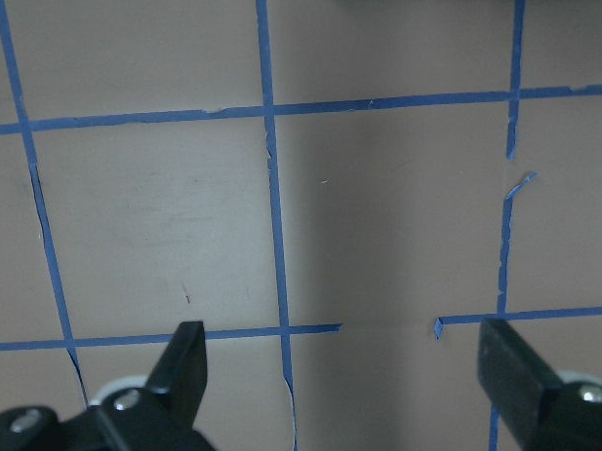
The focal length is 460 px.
[request] Report the depth value at pixel (361, 259).
Options: 7 inches | 19 inches | 31 inches | 11 inches
[reply] 19 inches
[request] When you look at this picture and think about how far things are from the camera, which would you say is nearer, pixel (75, 309) or pixel (322, 4)?
Options: pixel (75, 309) | pixel (322, 4)
[reply] pixel (322, 4)
[request] Is pixel (401, 75) further away from the camera than pixel (249, 436)?
Options: Yes | No
[reply] No
[request] What's the length of the vector from pixel (246, 361) to pixel (322, 4)?
Options: 15 inches | 7 inches | 3 inches
[reply] 15 inches
